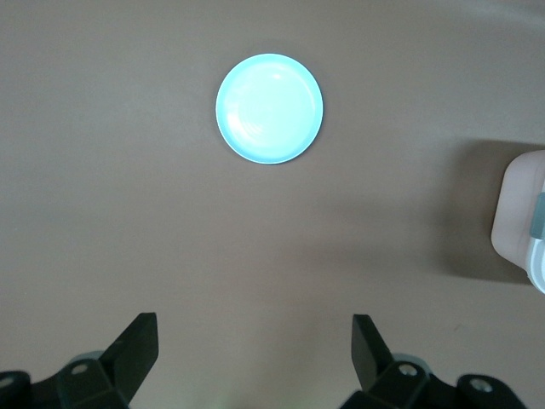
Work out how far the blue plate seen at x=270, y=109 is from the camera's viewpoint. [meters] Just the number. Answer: 0.586
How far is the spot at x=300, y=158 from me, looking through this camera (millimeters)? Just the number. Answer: 602
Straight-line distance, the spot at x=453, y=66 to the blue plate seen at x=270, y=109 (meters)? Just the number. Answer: 0.327
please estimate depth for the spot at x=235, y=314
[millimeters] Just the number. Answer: 651
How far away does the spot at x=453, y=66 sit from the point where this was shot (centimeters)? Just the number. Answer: 56.9
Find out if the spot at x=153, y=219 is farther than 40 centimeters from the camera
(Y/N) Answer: Y
